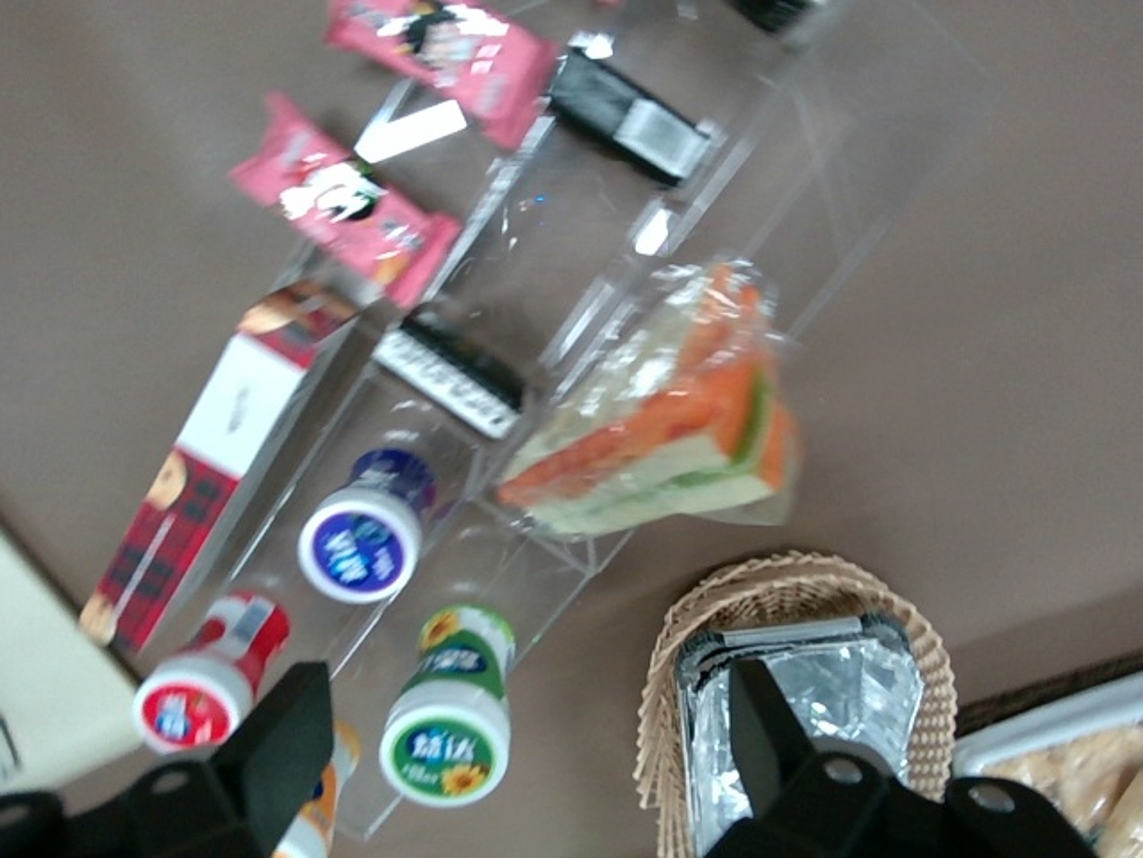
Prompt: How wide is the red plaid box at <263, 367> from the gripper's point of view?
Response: The real width of the red plaid box at <263, 367> is roughly 1.5 inches.

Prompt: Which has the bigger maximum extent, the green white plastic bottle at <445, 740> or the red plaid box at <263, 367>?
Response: By real-world size, the winner out of the green white plastic bottle at <445, 740> and the red plaid box at <263, 367> is the red plaid box.

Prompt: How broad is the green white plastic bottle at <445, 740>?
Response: A gripper closing on the green white plastic bottle at <445, 740> needs an opening of about 1.9 inches.

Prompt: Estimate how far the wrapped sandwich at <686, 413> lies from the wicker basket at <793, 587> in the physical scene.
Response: A straight line from the wicker basket at <793, 587> to the wrapped sandwich at <686, 413> would be 11.9 inches long.

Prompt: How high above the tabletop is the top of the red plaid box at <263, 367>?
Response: Measured up from the tabletop, the highest point of the red plaid box at <263, 367> is at 4.5 inches.

